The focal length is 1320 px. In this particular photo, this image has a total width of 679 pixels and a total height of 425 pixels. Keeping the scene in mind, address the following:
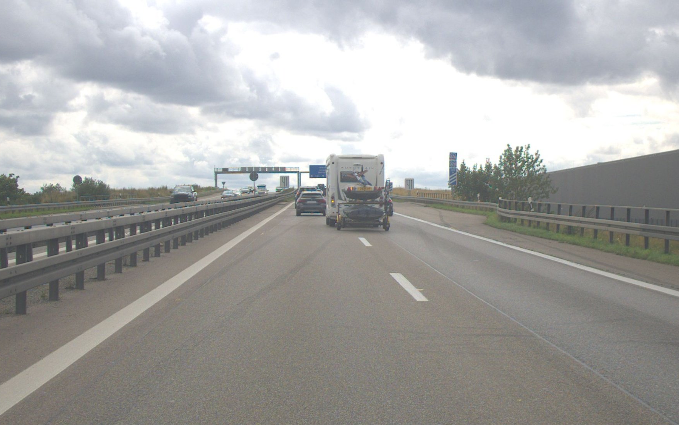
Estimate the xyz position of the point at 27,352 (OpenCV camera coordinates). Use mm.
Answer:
(-2891, 1289, 12235)

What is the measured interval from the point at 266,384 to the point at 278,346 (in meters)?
2.41

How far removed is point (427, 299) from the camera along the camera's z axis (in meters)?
18.3

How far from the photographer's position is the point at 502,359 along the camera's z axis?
1188 cm

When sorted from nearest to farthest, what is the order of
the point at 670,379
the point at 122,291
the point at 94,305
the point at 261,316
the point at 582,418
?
the point at 582,418 → the point at 670,379 → the point at 261,316 → the point at 94,305 → the point at 122,291

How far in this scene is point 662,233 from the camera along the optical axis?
32884 mm

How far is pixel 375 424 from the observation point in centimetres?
863

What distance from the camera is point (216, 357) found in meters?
12.0

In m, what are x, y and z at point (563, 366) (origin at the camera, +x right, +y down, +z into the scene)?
(1.96, 1.34, 11.57)

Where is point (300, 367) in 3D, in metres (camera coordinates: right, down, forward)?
(-0.33, 1.31, 11.28)

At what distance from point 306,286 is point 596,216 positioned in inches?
881

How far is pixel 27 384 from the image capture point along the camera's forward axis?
407 inches

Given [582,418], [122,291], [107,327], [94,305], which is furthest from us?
[122,291]

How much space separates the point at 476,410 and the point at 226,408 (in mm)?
1744

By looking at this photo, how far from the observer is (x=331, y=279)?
22.2 meters

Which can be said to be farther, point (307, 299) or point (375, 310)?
point (307, 299)

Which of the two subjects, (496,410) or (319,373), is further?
(319,373)

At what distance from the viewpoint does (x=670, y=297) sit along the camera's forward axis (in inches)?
753

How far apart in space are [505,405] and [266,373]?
237 cm

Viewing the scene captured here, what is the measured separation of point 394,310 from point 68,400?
25.4 ft

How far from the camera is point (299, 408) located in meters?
9.23

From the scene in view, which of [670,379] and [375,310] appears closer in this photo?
[670,379]

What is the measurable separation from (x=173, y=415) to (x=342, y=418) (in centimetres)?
114
